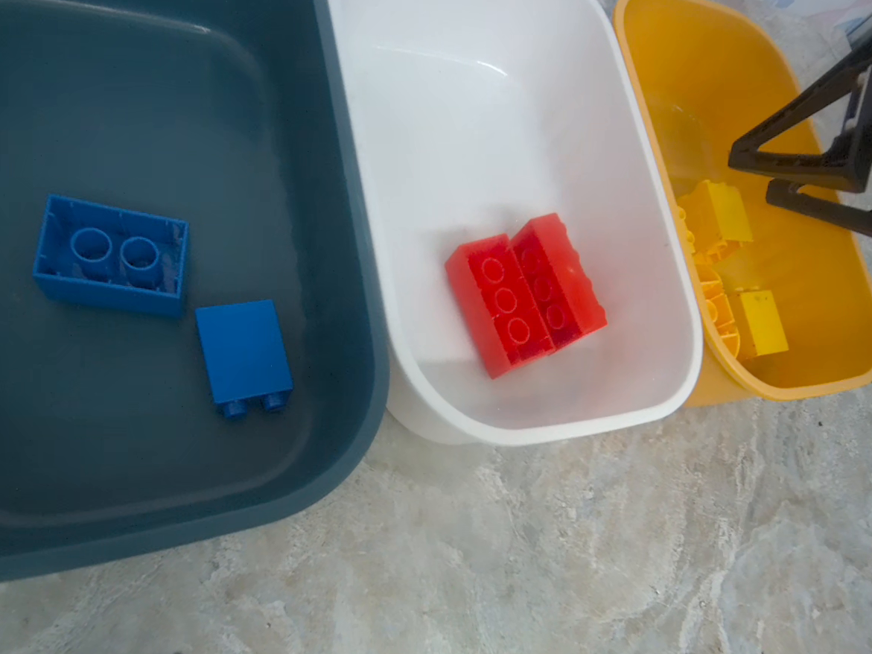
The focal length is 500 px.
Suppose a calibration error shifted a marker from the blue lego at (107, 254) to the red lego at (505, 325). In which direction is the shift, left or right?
right
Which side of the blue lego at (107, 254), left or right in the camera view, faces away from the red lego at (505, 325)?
left
